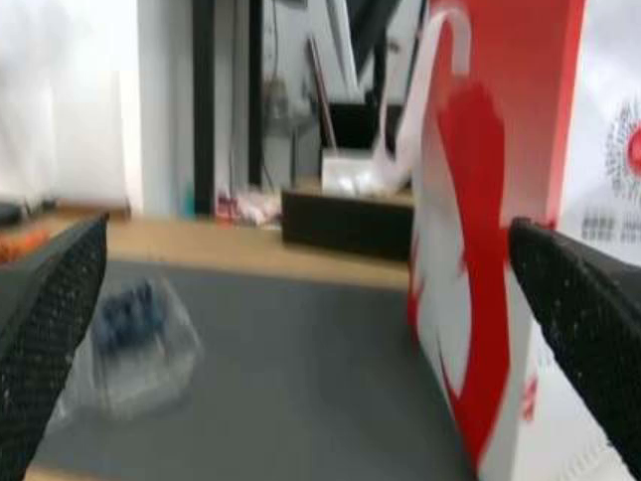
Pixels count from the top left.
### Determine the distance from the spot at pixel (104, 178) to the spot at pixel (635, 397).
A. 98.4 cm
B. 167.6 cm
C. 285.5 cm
A

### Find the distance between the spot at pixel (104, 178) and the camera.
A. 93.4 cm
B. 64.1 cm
A

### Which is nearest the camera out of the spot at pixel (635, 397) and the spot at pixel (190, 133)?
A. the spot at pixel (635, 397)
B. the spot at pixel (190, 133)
A

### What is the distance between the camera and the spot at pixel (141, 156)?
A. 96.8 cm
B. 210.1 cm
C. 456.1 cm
A

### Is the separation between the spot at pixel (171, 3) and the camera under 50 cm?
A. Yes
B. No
B

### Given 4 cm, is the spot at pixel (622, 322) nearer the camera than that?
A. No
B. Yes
A

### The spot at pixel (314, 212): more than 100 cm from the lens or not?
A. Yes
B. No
B

